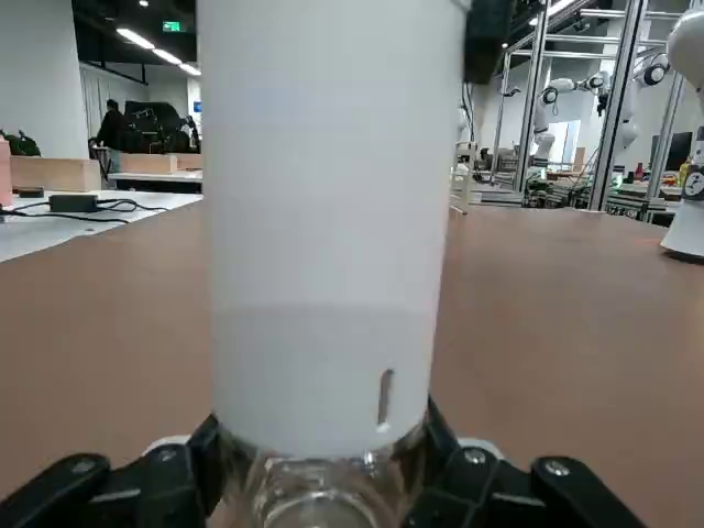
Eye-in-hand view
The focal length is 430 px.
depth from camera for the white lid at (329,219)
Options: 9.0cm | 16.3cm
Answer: 9.0cm
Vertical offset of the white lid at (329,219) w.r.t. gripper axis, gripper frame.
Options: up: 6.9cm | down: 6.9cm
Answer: up: 6.9cm
